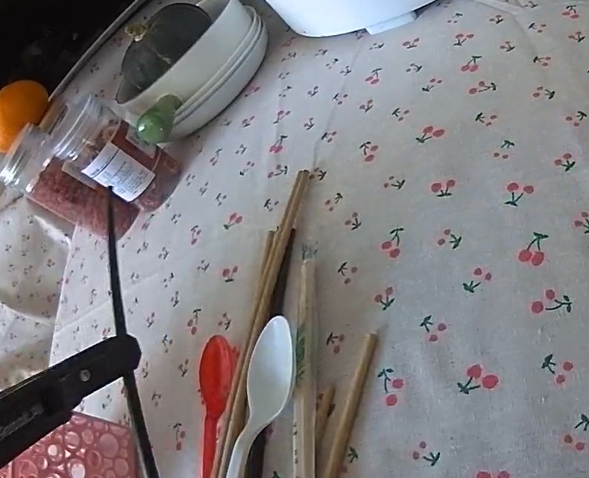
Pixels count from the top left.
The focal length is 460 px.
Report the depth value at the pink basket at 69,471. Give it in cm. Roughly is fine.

It's 24 centimeters away.

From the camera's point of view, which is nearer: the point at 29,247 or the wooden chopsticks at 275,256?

The wooden chopsticks at 275,256 sits closer.

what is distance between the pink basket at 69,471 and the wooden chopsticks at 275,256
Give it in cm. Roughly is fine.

Around 19 centimeters, point to point.

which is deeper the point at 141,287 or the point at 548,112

The point at 141,287 is further away.

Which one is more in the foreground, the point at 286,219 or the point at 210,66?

The point at 286,219, by the look of it.

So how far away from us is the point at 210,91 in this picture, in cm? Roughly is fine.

Close to 40 centimeters.

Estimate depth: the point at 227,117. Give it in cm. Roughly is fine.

43 centimeters from the camera.

